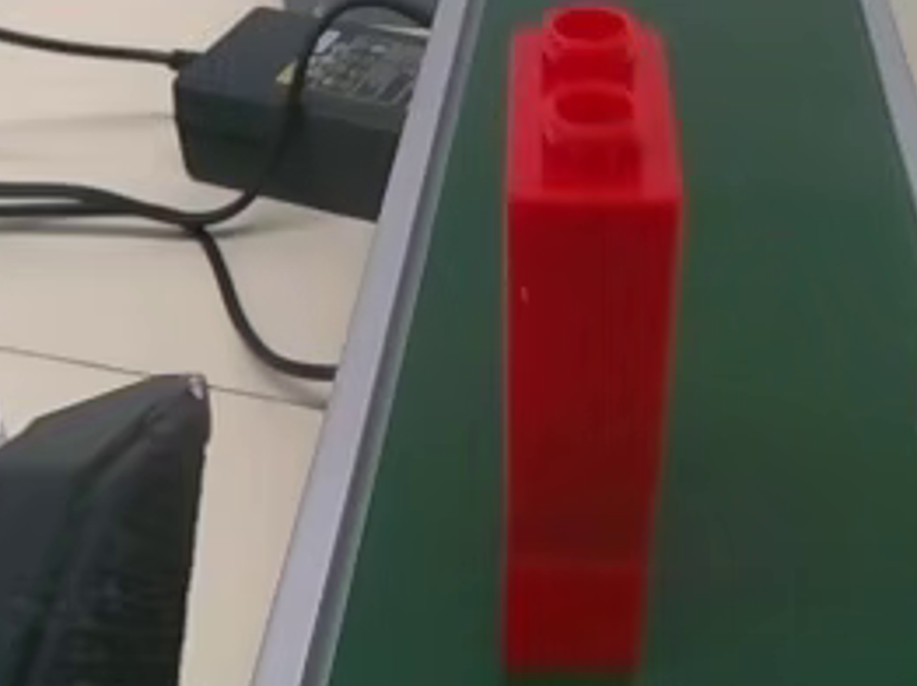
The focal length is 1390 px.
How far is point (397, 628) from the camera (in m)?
0.167
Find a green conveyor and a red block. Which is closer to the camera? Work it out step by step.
Green conveyor: at (687, 607), depth ≈ 16.8 cm
Red block: at (589, 341), depth ≈ 13.2 cm
Depths: 13.2 < 16.8
Closer to the camera: red block
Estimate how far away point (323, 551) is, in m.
0.178
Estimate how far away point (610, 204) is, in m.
0.123
